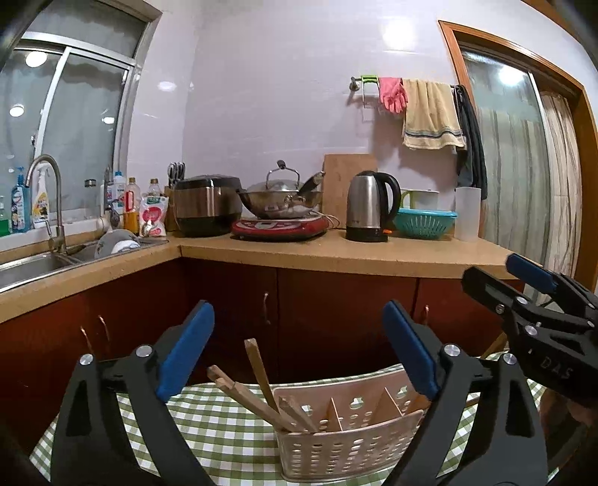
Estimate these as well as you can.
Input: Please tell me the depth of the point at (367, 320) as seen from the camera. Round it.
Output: 22 inches.
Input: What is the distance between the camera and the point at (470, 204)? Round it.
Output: 27 inches.
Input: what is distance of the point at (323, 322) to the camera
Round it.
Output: 23 inches.
